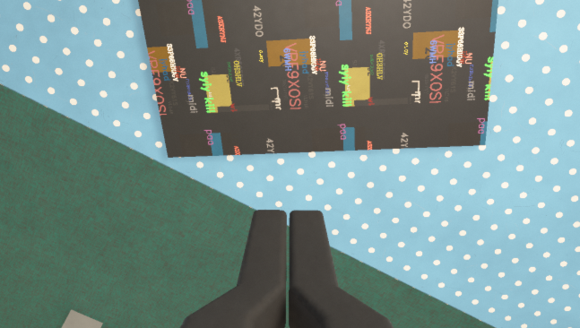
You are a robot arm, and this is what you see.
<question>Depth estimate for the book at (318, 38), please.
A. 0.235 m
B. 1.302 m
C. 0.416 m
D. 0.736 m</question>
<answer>C.</answer>
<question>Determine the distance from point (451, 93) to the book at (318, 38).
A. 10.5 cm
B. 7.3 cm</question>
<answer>A.</answer>
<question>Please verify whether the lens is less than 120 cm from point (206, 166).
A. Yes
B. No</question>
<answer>A.</answer>
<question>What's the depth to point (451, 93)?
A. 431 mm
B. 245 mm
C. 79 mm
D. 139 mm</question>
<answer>A.</answer>
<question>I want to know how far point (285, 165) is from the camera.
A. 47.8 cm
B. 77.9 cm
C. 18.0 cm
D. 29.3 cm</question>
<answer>A.</answer>
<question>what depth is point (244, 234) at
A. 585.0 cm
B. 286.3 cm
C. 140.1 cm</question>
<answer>C.</answer>
